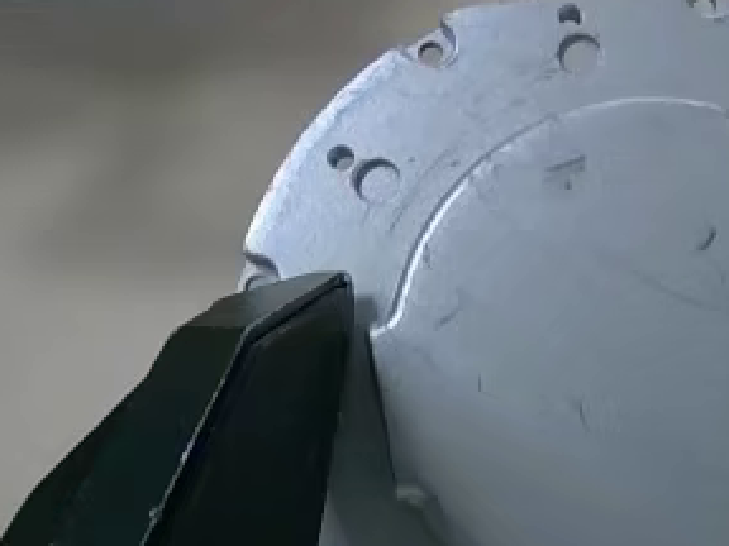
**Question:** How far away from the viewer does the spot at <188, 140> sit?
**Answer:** 7.2 inches

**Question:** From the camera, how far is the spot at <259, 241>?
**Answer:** 4.2 inches

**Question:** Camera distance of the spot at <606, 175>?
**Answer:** 3.8 inches

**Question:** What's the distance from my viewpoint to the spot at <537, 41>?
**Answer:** 4.1 inches

